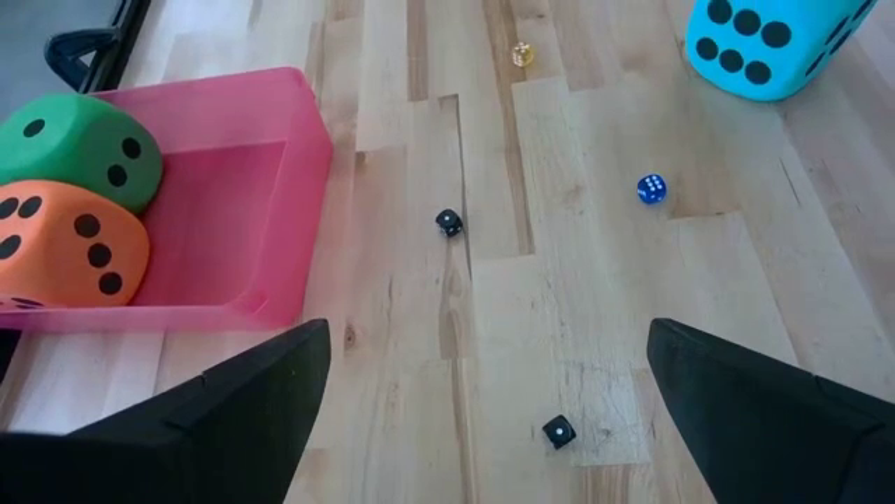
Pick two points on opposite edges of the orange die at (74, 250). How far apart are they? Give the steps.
Actual size ≈ 8.1 cm
Opposite edges: (74, 186), (74, 305)
Size in the image = 305 − 186 = 119 px
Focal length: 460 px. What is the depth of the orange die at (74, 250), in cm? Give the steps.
Depth = focal length × actual size / size in the image = 460 × 8.1 / 119 = 31.3 cm
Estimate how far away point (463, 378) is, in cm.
27.4
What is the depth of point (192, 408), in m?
0.064
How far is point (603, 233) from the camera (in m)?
0.297
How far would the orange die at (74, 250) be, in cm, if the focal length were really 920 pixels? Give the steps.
Depth = focal length × actual size / size in the image = 920 × 8.1 / 119 = 62.6 cm
